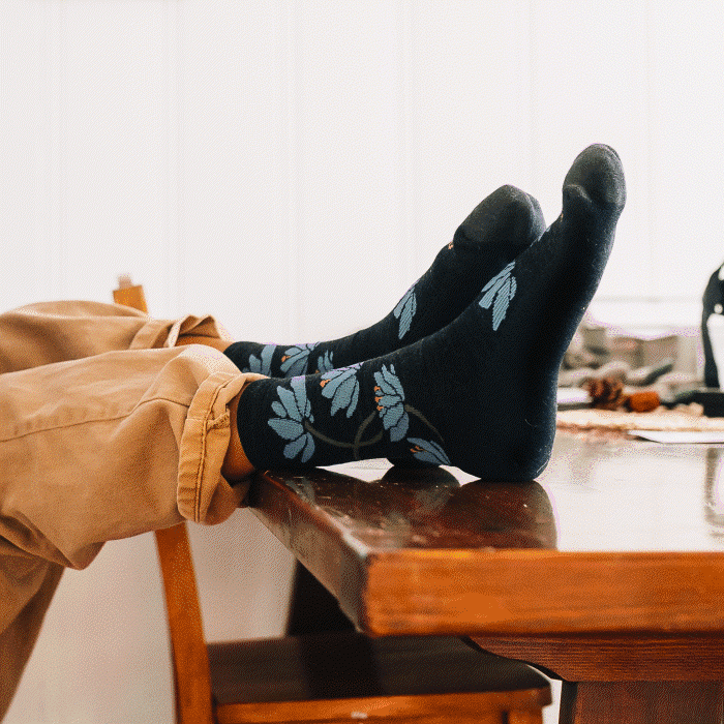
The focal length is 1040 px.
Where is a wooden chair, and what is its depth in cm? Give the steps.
Position in the image: (328, 663)
Endpoints: (167, 610), (539, 722)
Apparent size = √((539 - 167)² + (722 - 610)²) = 388 px
Actual size ≈ 35.2 cm
Distance from the camera = focal length × actual size / apparent size = 1040 × 35.2 / 388 = 94.4 cm
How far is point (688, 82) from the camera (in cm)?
154.3
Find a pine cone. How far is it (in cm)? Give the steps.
Position in the image: (606, 393)
Endpoints: (585, 385), (626, 400)
Apparent size = √((626 - 585)² + (400 - 385)²) = 44 px
Actual size ≈ 5.3 cm
Distance from the camera = focal length × actual size / apparent size = 1040 × 5.3 / 44 = 125.3 cm
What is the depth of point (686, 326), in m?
1.523
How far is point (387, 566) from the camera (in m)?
0.519
